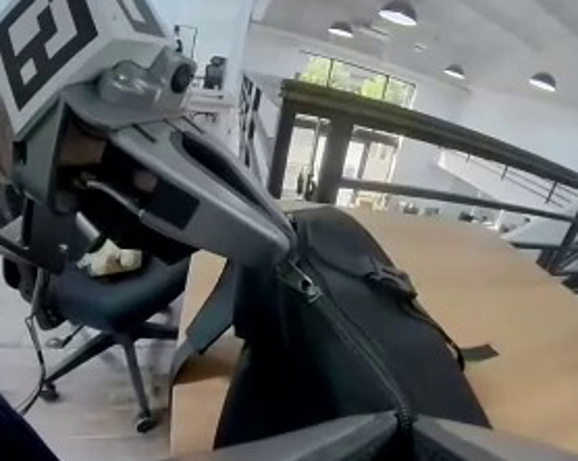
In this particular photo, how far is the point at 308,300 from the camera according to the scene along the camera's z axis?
17.9cm

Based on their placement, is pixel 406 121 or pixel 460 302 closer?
pixel 460 302

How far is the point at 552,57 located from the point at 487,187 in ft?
9.054

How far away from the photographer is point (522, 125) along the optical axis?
4650mm

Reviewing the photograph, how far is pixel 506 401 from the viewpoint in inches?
10.52

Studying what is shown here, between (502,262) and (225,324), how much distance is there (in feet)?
2.060

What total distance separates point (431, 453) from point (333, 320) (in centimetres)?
9.3

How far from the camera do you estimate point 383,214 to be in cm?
76.2

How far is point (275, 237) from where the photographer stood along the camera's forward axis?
0.540ft

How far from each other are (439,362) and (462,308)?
0.958 feet

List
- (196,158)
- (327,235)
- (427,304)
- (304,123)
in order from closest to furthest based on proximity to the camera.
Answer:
(196,158)
(327,235)
(427,304)
(304,123)

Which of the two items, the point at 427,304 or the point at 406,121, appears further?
the point at 406,121

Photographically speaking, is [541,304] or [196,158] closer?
[196,158]

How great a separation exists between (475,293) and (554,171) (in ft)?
3.191

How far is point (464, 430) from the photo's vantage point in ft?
0.248

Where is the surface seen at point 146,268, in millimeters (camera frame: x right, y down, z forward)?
(-447, 111, 1007)

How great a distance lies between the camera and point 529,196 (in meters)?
4.455

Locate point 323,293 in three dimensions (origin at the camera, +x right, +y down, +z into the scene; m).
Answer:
(0.019, 0.037, 0.185)

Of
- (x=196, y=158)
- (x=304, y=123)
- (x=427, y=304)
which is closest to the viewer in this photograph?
(x=196, y=158)

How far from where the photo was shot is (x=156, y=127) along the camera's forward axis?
0.171 meters

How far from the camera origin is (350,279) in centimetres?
22.7

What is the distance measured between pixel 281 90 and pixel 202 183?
26.09 inches

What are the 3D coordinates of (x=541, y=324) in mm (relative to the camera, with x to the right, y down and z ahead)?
(423, 161, 401)
